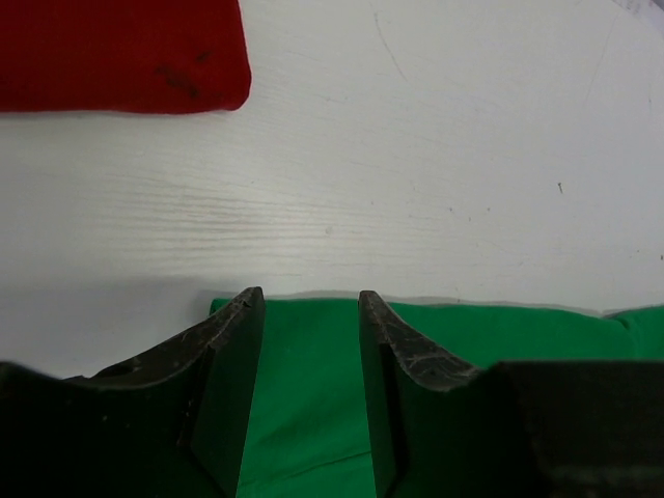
does the green cloth at pixel column 307, row 436 fall within 16 cm of gripper tips
Yes or no?
yes

